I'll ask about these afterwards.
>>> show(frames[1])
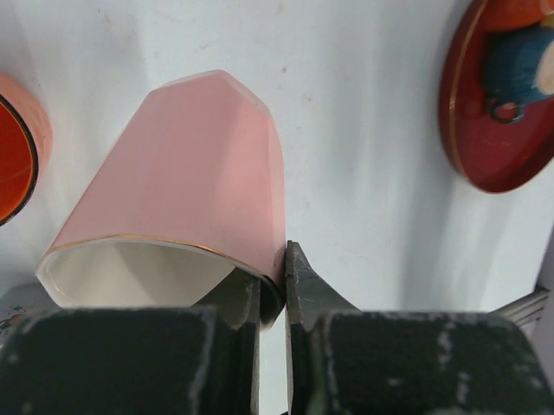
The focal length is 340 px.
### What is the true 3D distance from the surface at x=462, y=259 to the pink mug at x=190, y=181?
Approximately 0.550m.

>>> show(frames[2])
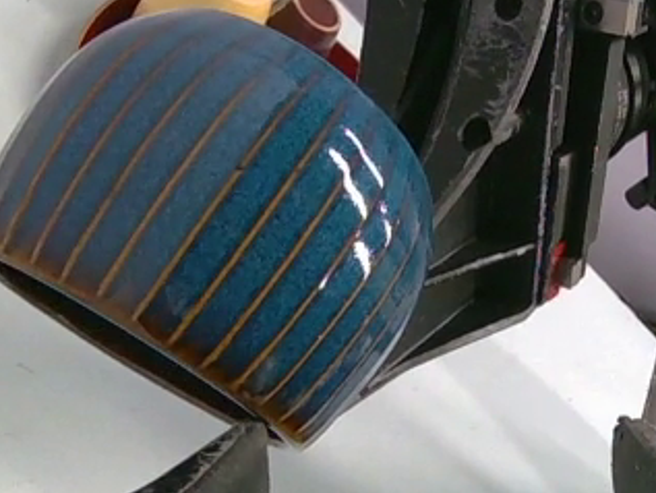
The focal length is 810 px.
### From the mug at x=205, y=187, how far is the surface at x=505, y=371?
Approximately 0.601m.

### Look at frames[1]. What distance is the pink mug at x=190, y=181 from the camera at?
Approximately 0.113m.

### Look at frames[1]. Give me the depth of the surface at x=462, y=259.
Approximately 0.546m.

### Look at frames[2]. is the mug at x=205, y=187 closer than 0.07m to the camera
No.

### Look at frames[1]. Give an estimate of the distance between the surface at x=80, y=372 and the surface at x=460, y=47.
Approximately 0.438m.

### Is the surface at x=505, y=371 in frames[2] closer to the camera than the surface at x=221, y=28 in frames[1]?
No.

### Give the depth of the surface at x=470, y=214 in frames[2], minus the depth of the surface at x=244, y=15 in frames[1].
-0.042m.

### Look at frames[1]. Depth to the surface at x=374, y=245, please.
Approximately 0.441m.

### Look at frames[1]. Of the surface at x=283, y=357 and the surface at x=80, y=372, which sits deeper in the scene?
The surface at x=283, y=357.

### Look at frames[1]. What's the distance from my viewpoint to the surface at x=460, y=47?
Approximately 0.363m.

